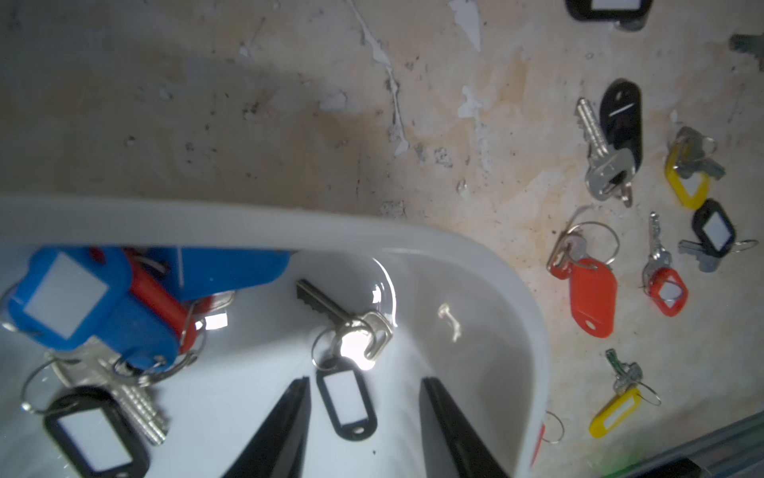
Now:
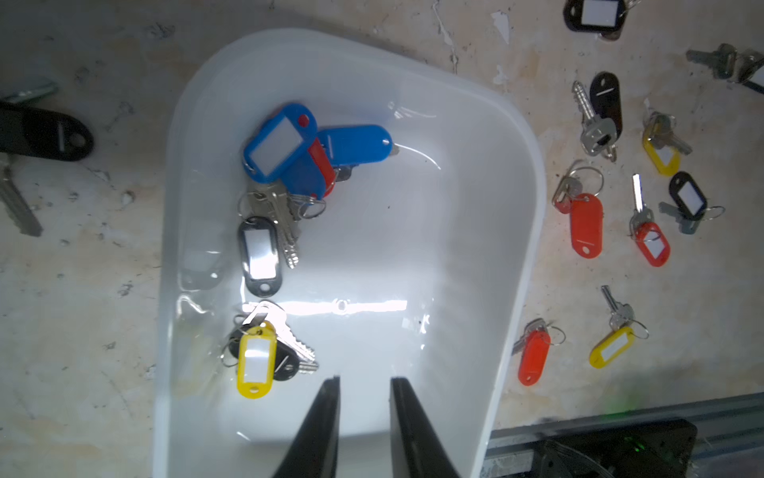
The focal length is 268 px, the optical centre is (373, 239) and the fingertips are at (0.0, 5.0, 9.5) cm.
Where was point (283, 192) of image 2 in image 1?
[111, 352]
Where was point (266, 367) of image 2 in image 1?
out of view
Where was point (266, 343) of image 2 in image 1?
out of view
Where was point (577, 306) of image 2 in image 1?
[577, 379]
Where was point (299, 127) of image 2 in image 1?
[95, 268]
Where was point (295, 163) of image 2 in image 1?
[112, 314]
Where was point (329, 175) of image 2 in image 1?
[179, 320]
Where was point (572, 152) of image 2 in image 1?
[574, 198]
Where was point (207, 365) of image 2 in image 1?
out of view
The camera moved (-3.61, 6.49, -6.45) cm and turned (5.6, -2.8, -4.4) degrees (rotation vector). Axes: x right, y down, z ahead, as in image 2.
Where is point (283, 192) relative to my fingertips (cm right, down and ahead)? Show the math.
In image 1: (111, 352)
Lens distortion: small
Corrected for the turn = (111, 352) rotated by (-5.6, 2.8, 4.4) degrees = (117, 358)
Disparity in x = 117 − 283 = -166 px
Pixels from centre = 117 − 373 = -256 px
Depth = (focal length × move right − pixels from centre × move ahead) / disparity = (268 × (-3.61) − (-256) × (-6.45)) / (-166) = (-967.48 − 1651.2) / (-166) = -2618.68 / (-166) = 15.8 cm
Right of the camera ≈ -5.3 cm
Down from the camera ≈ -2.6 cm
From the fingertips = (right, down, depth) − fingertips = (-5.3, -2.6, 15.8) − (0.0, 5.0, 9.5) = (-5.3, -7.6, 6.3) cm
If I closed now, would that point be between the fingertips? no
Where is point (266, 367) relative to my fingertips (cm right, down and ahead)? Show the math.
In image 1: out of view, so can't triangulate
Estimated depth ≈ 17.1 cm
Right of the camera ≈ -6.9 cm
Down from the camera ≈ 7.7 cm
From the fingertips = (right, down, depth) − fingertips = (-6.9, 7.7, 17.1) − (0.0, 5.0, 9.5) = (-6.9, 2.7, 7.6) cm
If I closed now, would that point be between the fingertips? no
